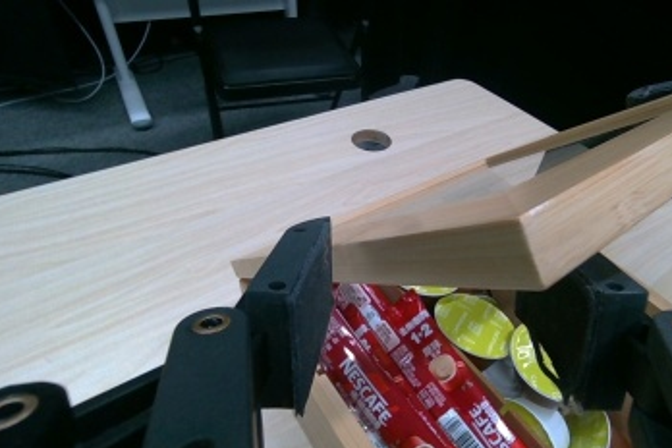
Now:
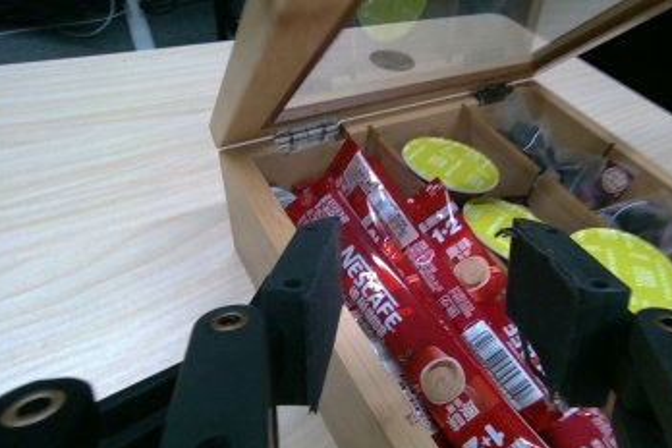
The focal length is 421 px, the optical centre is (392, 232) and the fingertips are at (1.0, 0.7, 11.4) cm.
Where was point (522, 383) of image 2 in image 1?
out of view
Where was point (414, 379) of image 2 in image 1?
out of view
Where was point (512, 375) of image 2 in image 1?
out of view
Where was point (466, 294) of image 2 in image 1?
[439, 387]
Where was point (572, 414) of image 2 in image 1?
out of view
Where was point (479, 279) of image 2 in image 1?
[449, 372]
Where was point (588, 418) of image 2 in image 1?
out of view
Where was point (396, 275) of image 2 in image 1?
[385, 377]
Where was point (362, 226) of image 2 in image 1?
[356, 337]
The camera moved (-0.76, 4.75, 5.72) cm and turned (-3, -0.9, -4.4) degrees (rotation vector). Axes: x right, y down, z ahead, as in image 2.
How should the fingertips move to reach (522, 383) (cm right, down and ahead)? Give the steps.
In image 1: out of view, so can't triangulate
Estimated depth ≈ 14.9 cm
Right of the camera = (x − centre x) × depth ÷ focal length = (522 − 392) × 14.9 ÷ 421 = 4.6 cm
Down from the camera = (y − centre y) × depth ÷ focal length = (383 − 232) × 14.9 ÷ 421 = 5.3 cm
From the fingertips = (right, down, depth) − fingertips = (4.6, 5.3, 14.9) − (1.0, 0.7, 11.4) = (3.6, 4.6, 3.5) cm
Between the fingers? no
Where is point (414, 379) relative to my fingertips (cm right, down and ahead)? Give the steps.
In image 1: out of view, so can't triangulate
Estimated depth ≈ 14.7 cm
Right of the camera = (x − centre x) × depth ÷ focal length = (414 − 392) × 14.7 ÷ 421 = 0.8 cm
Down from the camera = (y − centre y) × depth ÷ focal length = (379 − 232) × 14.7 ÷ 421 = 5.1 cm
From the fingertips = (right, down, depth) − fingertips = (0.8, 5.1, 14.7) − (1.0, 0.7, 11.4) = (-0.2, 4.4, 3.3) cm
Between the fingers? no
